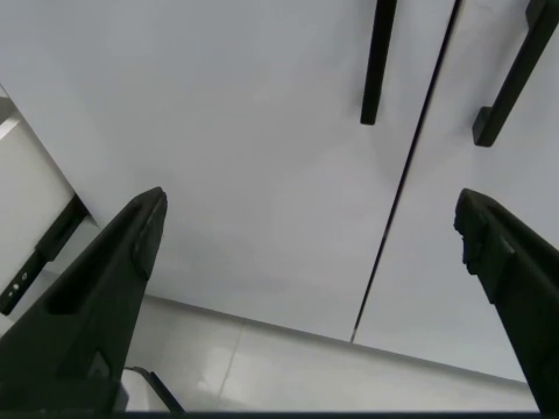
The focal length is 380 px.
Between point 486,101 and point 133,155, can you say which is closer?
point 486,101

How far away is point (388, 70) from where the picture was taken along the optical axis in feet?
0.83

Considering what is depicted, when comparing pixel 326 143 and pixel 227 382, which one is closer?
pixel 326 143

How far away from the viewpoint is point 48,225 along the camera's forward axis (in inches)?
18.56

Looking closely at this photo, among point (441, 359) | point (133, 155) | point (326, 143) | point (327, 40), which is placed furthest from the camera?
point (441, 359)

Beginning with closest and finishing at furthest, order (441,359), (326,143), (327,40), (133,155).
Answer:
1. (327,40)
2. (326,143)
3. (133,155)
4. (441,359)

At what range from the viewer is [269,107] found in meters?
0.30

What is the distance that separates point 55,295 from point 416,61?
0.24 metres

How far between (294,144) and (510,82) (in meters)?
0.16

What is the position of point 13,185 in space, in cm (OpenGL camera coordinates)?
(-28.5, 2.6, -41.7)

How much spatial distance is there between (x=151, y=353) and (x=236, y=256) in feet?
1.24

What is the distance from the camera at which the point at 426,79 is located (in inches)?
9.86

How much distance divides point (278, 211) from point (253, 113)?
0.12 m

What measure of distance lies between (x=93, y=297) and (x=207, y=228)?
391mm

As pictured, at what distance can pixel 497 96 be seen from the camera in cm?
22.9

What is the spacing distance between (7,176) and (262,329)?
1.684 feet

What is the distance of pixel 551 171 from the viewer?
27.7cm

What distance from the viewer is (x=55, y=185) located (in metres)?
0.47

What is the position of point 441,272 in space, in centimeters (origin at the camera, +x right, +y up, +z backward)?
(17.6, -6.9, -41.0)

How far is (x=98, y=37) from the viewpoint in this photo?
0.29m

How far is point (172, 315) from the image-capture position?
788 millimetres

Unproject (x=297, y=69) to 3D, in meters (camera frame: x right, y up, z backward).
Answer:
(0.013, 0.098, -0.268)
